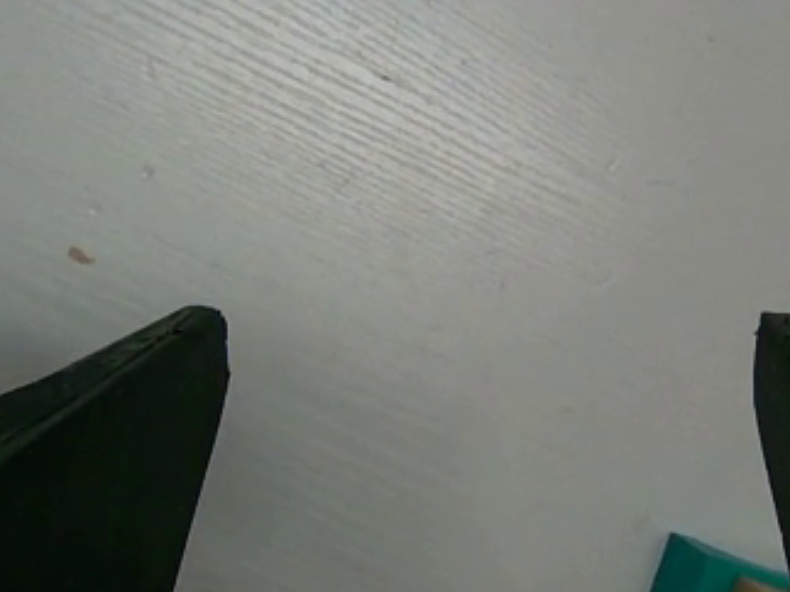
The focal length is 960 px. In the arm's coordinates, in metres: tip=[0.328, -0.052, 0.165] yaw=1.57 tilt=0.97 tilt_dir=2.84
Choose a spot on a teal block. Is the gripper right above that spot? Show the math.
Teal block: at (698, 576)
Spot straight below the gripper: (303, 291)
Error right in the image ≈ 0.126 m
Error up in the image ≈ -0.096 m
Image right, in the arm's axes = (cos(yaw), sin(yaw)) = (cos(1.57), sin(1.57)) = (0.001, 1.000)
Image up, in the arm's axes = (-sin(yaw), cos(yaw)) = (-1.000, 0.001)
Move = error right × image right + error up × image up = 0.126 × (0.001, 1.000) + (-0.096) × (-1.000, 0.001) = (0.096, 0.126) m
New position = tip + move = (0.328, -0.052) + (0.096, 0.126) = (0.424, 0.074) m
Length of the move = √(0.096² + 0.126²) = 0.158 m
Lined up (within 0.02 m)? 0.158 ≥ 0.02, so no
